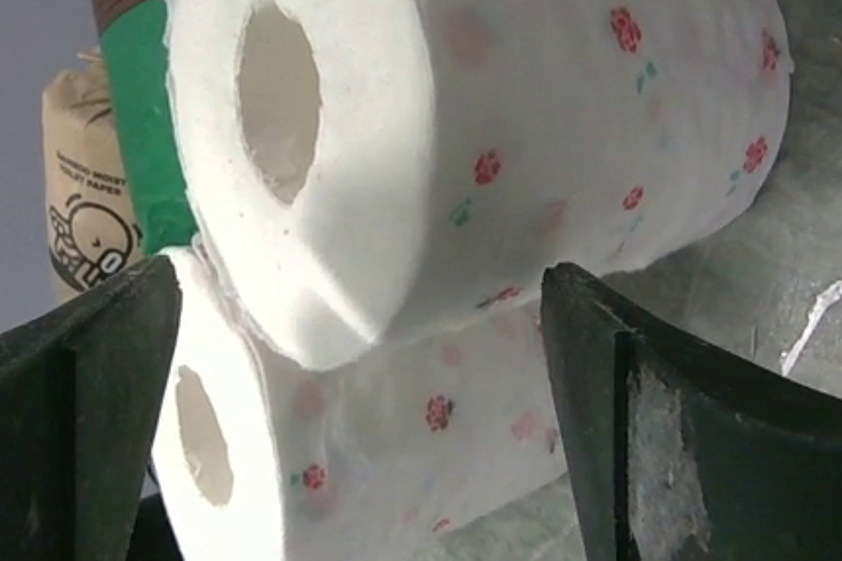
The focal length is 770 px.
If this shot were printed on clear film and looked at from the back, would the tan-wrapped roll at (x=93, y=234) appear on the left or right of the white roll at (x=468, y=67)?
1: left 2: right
2
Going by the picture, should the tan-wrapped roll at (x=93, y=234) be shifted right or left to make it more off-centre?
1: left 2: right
1
